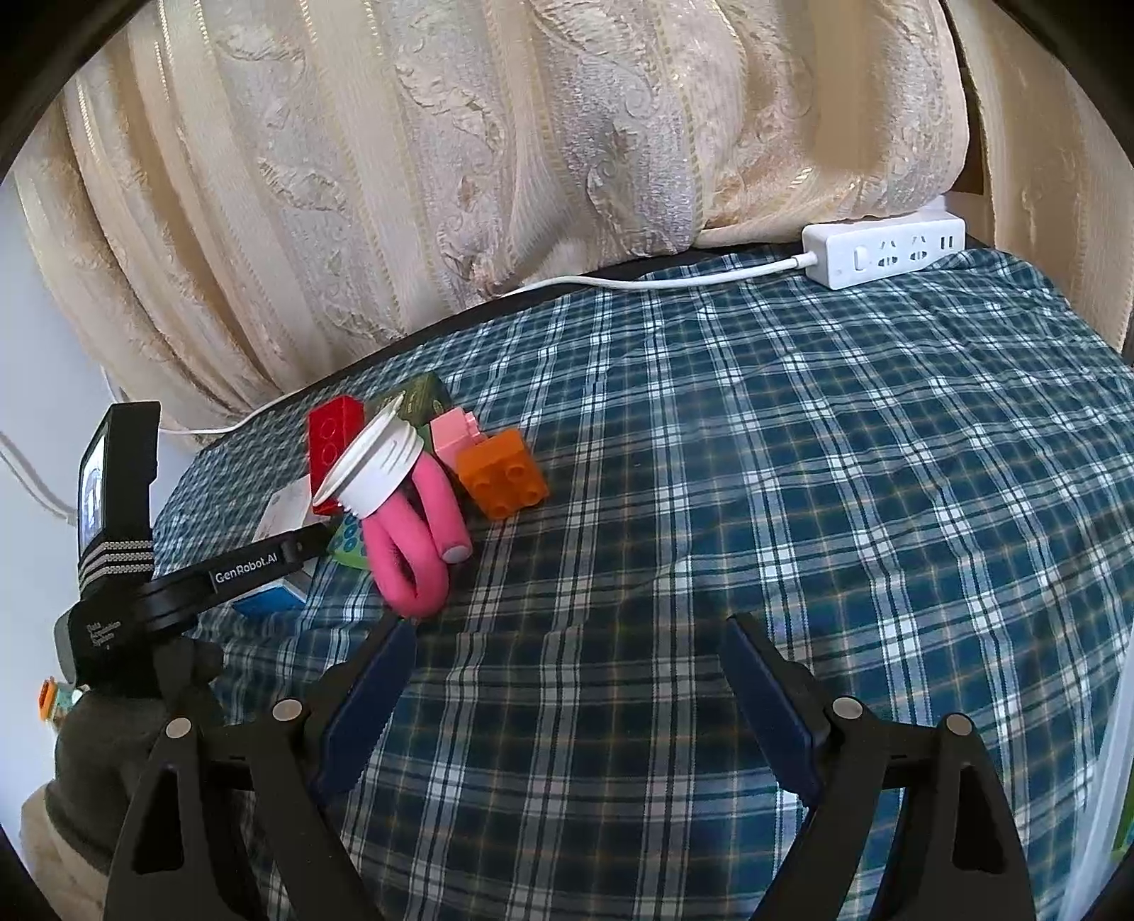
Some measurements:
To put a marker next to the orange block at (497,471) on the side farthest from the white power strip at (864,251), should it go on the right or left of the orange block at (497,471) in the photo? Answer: left
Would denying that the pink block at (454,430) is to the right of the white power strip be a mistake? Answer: no
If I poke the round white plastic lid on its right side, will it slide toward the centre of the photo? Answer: no
